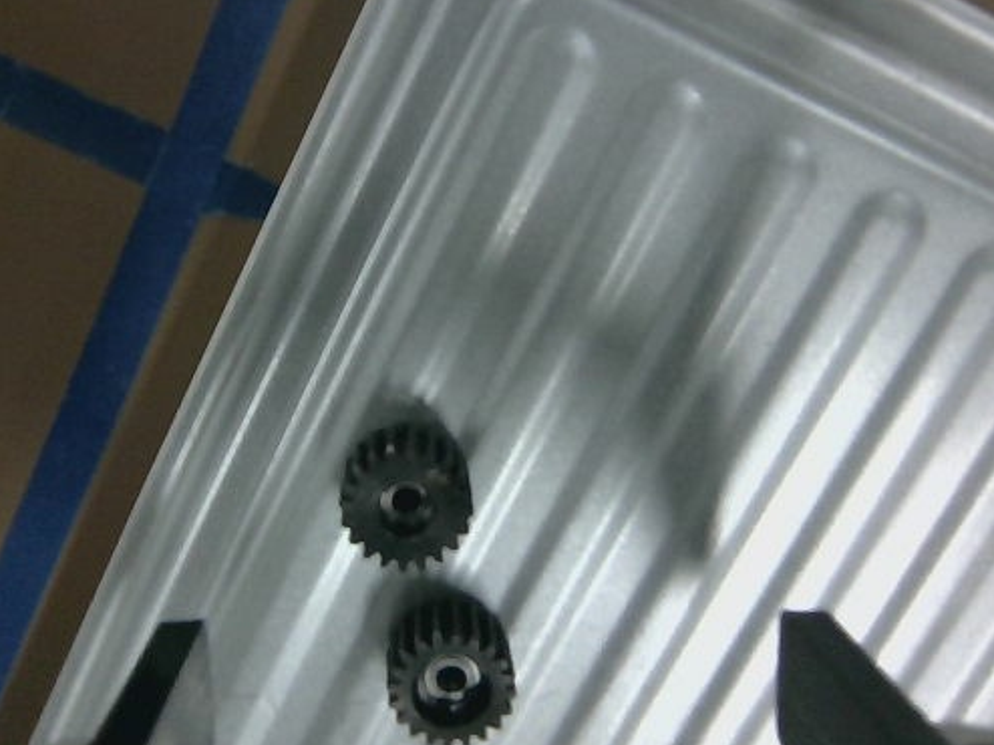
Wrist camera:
gap between jaw tips and the ribbed metal tray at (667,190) (mm)?
82
